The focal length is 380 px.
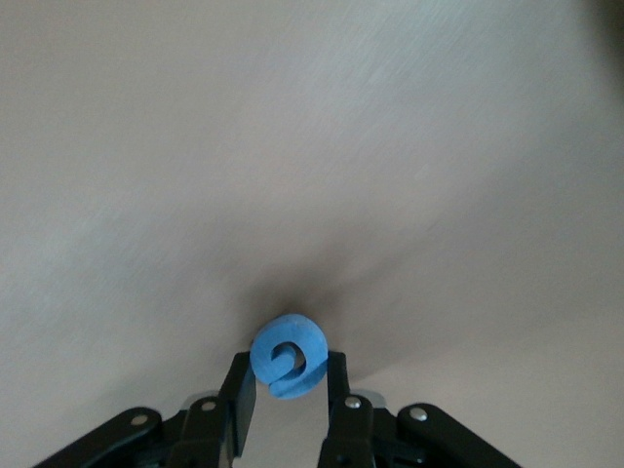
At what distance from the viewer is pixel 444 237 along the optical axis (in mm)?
156

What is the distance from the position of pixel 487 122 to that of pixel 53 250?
0.605ft

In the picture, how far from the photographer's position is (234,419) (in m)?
0.122

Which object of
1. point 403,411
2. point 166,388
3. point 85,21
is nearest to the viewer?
point 403,411

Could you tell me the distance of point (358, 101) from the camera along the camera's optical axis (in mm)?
147

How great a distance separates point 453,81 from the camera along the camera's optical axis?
14.6 centimetres

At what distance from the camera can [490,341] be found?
16.5 cm

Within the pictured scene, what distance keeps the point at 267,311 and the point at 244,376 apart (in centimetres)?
3.1

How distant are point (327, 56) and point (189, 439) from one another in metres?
0.135

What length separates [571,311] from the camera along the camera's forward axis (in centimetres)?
16.3

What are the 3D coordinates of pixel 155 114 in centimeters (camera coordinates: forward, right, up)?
(14.6, -6.2, 4.7)

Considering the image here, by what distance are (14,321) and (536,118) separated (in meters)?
0.232

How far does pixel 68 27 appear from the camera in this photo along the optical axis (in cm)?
14.1

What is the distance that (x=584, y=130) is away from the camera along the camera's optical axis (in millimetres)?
150

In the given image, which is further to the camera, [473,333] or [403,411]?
[473,333]

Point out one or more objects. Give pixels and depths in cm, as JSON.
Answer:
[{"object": "blue letter", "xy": [290, 356], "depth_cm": 14.6}]

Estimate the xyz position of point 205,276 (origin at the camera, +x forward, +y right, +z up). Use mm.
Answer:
(158, -46, -17)
